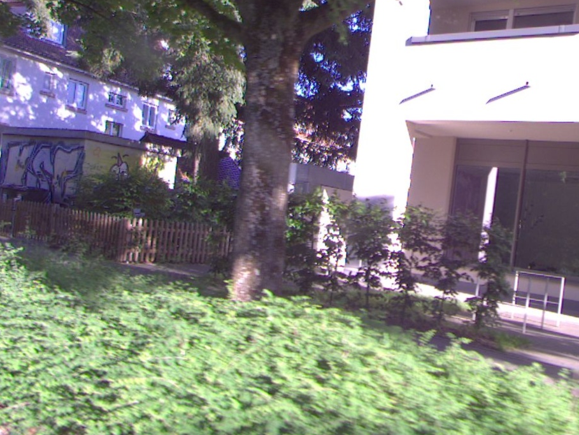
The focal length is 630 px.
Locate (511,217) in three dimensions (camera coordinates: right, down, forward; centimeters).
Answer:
(635, -1, 1724)

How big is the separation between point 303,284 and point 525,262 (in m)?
9.59

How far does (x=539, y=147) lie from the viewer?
45.1 ft

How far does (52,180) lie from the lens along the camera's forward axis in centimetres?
2008

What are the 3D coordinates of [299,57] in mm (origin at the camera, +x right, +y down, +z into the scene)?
(96, -1198, 5010)

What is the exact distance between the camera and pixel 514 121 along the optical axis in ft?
38.4

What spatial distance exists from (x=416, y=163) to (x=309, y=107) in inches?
274

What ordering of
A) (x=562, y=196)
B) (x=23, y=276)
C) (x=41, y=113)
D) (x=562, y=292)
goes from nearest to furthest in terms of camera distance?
(x=23, y=276) → (x=562, y=292) → (x=562, y=196) → (x=41, y=113)

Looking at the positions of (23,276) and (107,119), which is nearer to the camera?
(23,276)

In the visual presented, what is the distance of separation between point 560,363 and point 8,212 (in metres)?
12.6

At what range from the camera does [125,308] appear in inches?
197

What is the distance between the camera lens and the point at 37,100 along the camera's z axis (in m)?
31.8

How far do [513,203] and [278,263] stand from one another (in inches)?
553

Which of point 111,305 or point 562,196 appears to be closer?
point 111,305

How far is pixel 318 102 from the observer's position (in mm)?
22124

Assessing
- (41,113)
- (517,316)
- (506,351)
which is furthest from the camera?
(41,113)

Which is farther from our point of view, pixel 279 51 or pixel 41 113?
pixel 41 113

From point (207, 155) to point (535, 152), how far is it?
36.5ft

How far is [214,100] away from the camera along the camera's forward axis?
21.2 metres

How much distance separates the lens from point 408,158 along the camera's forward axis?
1373 centimetres

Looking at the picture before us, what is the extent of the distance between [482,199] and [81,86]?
2331 centimetres

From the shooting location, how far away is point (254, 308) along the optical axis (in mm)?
4509

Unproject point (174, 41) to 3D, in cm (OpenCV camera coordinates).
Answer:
(-98, -150, 597)
